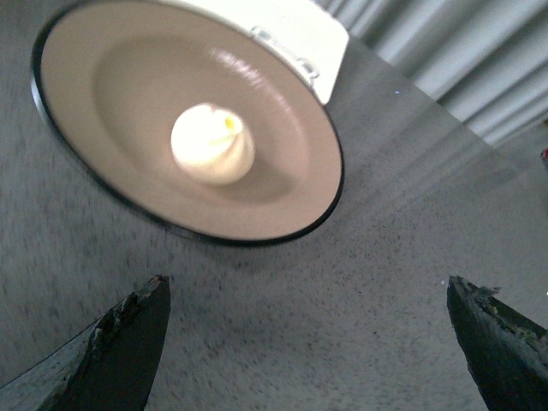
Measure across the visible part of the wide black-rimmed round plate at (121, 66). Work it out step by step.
Actual span ≈ 21.1 cm
Edge pixels: (40, 35), (334, 205)
Span in pixels = sqrt((334 - 40)^2 + (205 - 35)^2) = 340 px
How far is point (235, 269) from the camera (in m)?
0.239
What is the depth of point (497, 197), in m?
0.543
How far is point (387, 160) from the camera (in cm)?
42.6
